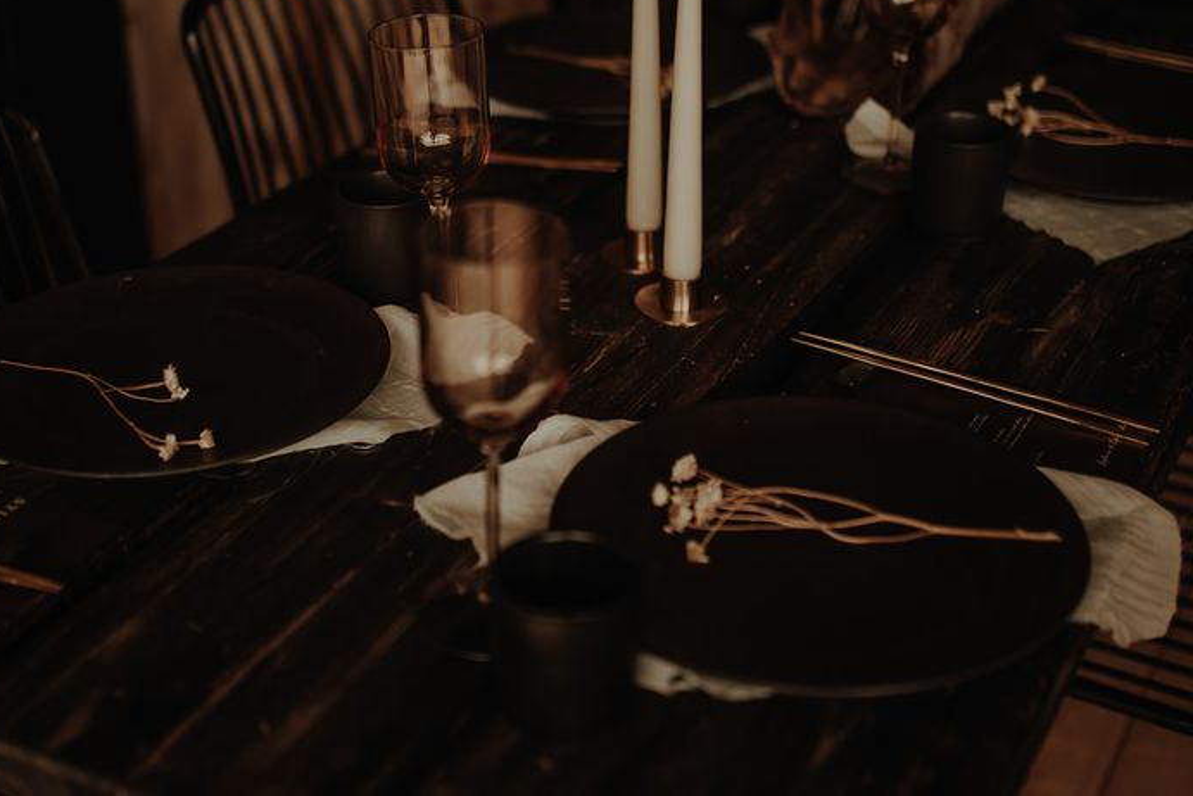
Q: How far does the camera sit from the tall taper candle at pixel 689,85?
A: ~145.8 cm
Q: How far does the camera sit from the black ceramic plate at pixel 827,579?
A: ~126.7 cm
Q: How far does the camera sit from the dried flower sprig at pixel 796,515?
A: ~132.0 cm
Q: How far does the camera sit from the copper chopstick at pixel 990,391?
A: ~148.3 cm
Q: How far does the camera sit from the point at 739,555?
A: ~128.8 cm
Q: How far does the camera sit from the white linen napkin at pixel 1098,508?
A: ~135.2 cm
